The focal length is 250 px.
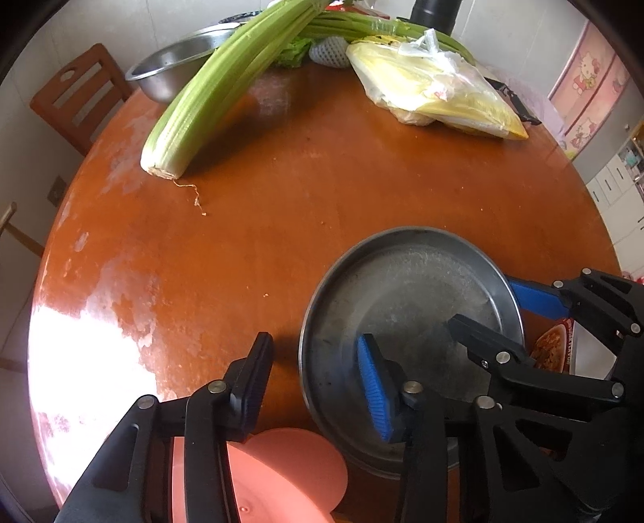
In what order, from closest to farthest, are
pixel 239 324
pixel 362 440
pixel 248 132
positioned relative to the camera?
pixel 362 440 < pixel 239 324 < pixel 248 132

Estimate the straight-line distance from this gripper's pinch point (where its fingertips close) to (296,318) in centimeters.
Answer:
1.6

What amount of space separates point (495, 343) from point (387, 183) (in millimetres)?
135

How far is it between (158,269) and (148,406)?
10.5cm

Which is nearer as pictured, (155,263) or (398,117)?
(155,263)

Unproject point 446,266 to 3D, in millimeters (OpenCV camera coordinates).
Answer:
(82, -6, 144)

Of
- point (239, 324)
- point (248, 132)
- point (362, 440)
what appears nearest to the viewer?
point (362, 440)

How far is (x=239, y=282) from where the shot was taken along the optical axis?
14.1 centimetres

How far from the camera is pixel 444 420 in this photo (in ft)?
0.200

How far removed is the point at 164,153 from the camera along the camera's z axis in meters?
0.136

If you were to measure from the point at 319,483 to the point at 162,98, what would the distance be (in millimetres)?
371

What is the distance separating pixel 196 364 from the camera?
0.401 feet

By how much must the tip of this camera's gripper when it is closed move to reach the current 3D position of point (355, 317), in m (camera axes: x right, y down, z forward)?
(0.021, -0.012, 0.003)

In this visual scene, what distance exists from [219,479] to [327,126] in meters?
0.243

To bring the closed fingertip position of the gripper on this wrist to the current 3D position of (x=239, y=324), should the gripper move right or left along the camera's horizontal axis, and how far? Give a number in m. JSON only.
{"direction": "left", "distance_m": 0.043}

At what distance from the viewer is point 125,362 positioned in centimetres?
11.7

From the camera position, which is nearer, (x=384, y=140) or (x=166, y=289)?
(x=166, y=289)

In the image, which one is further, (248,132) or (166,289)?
(248,132)

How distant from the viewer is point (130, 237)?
5.84 inches

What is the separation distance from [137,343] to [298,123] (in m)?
0.219

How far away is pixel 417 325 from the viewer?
135 millimetres

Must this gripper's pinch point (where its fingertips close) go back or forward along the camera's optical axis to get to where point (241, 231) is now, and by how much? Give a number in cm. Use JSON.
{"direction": "forward", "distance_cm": 2.3}

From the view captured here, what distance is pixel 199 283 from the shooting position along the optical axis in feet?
0.458

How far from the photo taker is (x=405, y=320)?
0.135 m

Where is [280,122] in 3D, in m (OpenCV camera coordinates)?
(-0.034, -0.141, 0.196)

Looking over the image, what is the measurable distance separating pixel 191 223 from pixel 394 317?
145 mm

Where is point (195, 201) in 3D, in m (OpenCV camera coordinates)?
(-0.089, -0.054, 0.159)
